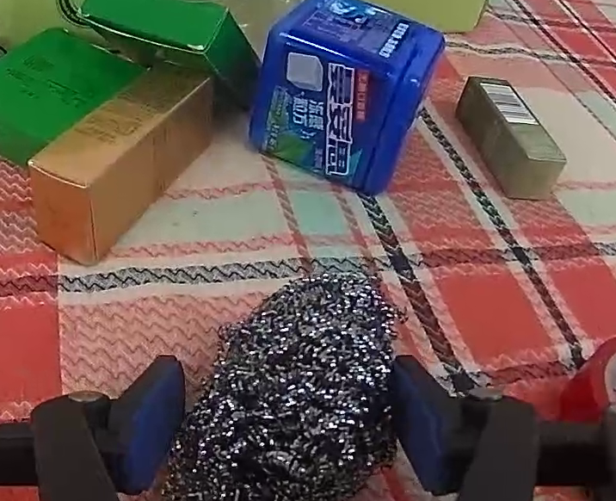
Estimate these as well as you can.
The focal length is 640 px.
[request] I want to know how far the point at (372,36) is from the camera.
[reply] 0.216 meters.
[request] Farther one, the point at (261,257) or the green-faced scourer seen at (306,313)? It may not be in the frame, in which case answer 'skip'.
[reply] skip
[request] The point at (286,129) is how far from the point at (187,394)?
[reply] 0.109 meters.
